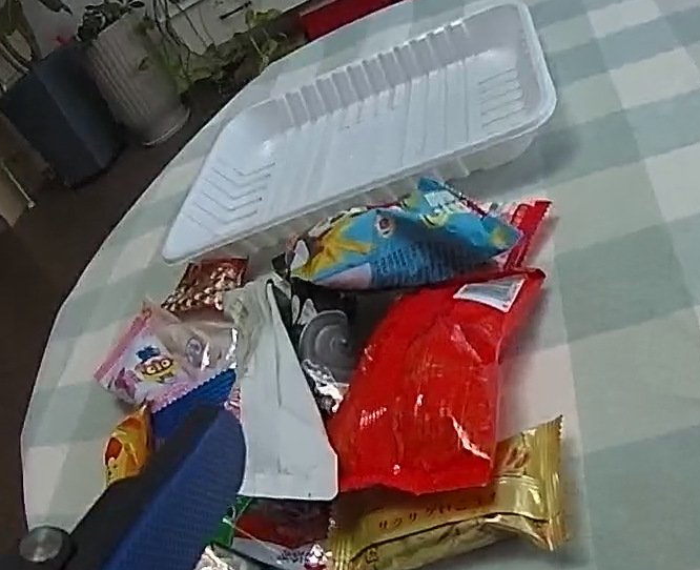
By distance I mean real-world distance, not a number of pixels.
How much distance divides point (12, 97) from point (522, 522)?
2535 mm

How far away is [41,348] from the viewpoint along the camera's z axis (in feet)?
5.644

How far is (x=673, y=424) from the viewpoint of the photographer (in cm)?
19.4

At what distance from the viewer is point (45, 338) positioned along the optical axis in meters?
1.745

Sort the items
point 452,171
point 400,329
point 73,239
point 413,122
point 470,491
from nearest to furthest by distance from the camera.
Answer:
1. point 470,491
2. point 400,329
3. point 452,171
4. point 413,122
5. point 73,239

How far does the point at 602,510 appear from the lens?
18.9 centimetres

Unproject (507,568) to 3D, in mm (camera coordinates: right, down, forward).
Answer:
(47, 94, 193)

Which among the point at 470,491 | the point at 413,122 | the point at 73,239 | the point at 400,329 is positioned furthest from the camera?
the point at 73,239

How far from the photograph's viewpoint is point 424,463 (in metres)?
0.206

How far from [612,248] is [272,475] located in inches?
6.65

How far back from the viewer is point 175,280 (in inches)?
18.29

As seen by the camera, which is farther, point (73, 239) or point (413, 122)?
point (73, 239)

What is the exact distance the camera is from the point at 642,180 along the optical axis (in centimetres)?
27.9

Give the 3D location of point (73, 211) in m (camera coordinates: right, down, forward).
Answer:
(-1.088, -0.251, 2.335)

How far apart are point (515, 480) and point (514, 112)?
0.248m

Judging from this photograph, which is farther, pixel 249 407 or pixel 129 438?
pixel 129 438

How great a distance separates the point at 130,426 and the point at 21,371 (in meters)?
1.639

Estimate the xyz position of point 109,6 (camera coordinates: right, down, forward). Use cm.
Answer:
(-91.0, -94.3, 205.3)

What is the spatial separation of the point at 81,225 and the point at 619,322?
2.223 metres

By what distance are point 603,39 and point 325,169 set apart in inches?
8.39

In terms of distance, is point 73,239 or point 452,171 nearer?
point 452,171

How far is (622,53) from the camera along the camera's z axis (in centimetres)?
36.3

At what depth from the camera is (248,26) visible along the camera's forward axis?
1986 millimetres
